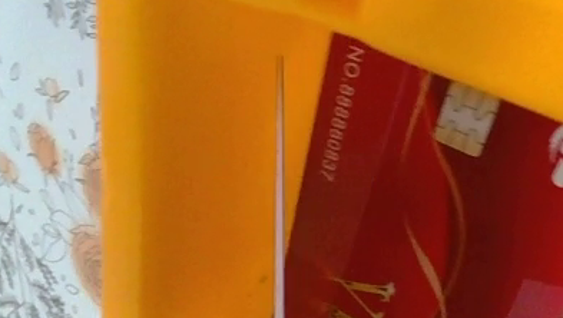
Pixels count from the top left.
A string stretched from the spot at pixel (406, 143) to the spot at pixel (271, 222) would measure 3.0 centimetres.
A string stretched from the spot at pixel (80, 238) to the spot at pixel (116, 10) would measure 19.4 centimetres.
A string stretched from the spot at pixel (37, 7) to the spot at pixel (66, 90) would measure 3.0 centimetres.
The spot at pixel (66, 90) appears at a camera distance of 22.8 centimetres.
